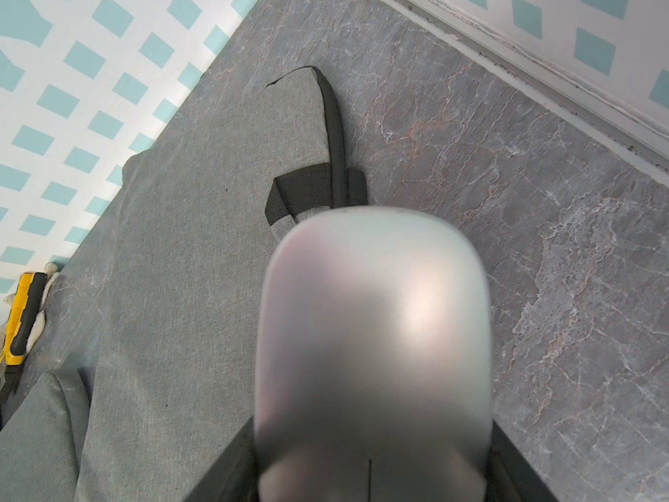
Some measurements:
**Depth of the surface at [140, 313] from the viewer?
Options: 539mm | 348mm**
348mm

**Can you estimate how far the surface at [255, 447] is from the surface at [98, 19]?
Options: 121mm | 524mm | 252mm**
524mm

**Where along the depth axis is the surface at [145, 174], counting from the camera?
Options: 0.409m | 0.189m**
0.409m

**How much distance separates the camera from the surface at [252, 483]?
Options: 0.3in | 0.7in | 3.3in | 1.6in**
3.3in

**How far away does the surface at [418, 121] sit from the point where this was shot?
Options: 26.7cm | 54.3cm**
26.7cm

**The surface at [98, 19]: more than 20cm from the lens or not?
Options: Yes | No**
Yes

